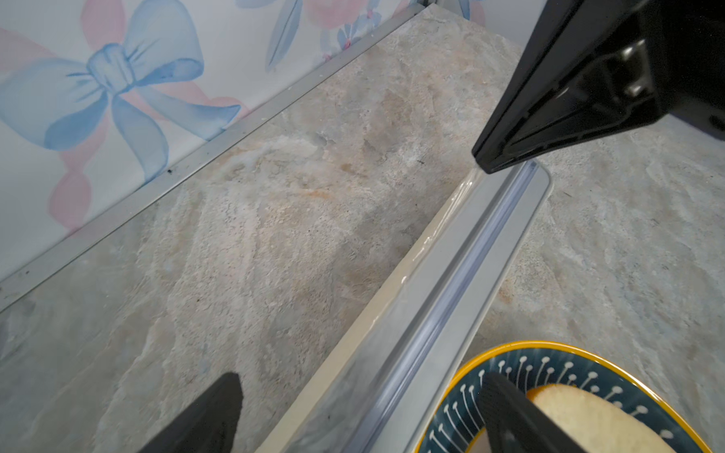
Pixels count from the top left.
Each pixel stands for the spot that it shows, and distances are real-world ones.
- Kindly provide the distance between the spot at pixel column 508, row 49 and the spot at pixel column 140, row 398.
- around 0.577 metres
- Kindly provide the distance between the spot at pixel column 636, row 51 and the spot at pixel column 204, row 56.
- around 0.305 metres
- Kindly provide the distance between the spot at pixel column 93, row 126 and the spot at pixel column 216, row 83.
- around 0.109 metres
- Depth comparison between the spot at pixel column 204, row 56 and the spot at pixel column 508, row 49: which is farther?
- the spot at pixel column 508, row 49
- Which is closer to the camera if you compare the spot at pixel column 636, row 51 and the spot at pixel column 216, row 83?
- the spot at pixel column 636, row 51
- Please tell me whether the spot at pixel column 140, row 398 or the spot at pixel column 93, row 126 is farther from the camera.
- the spot at pixel column 93, row 126
